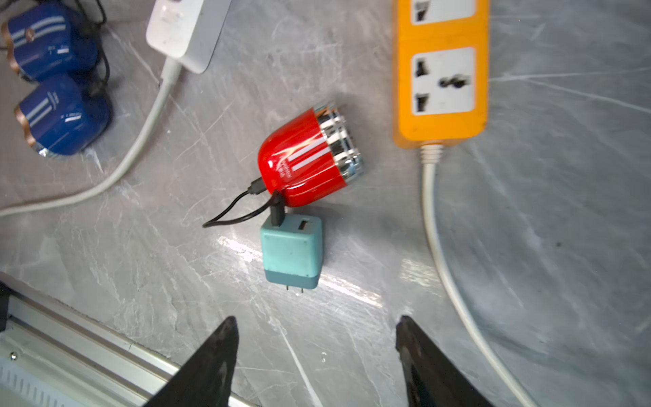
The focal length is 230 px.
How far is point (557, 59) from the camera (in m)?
0.148
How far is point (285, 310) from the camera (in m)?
0.197
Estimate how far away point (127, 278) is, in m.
0.230
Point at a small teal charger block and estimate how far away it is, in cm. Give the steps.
Location: (292, 252)
Edge pixels: (262, 251), (322, 251)
Size in pixels = 322 - 262 = 60 px
Actual size: about 4.3 cm
Depth = focal length * actual size / size in pixels = 230 * 4.3 / 60 = 16.5 cm
